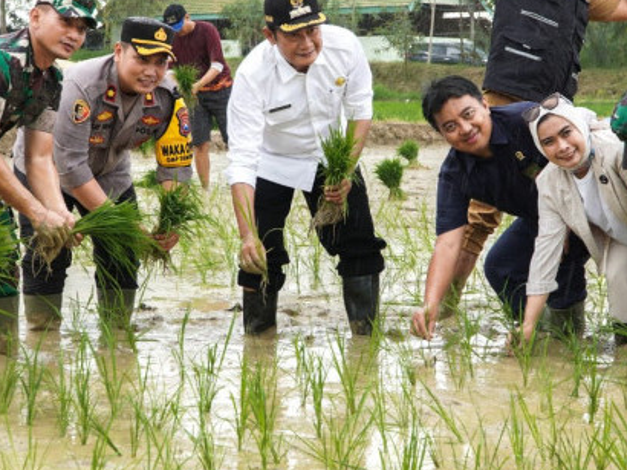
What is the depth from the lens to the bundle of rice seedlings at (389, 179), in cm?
910.9
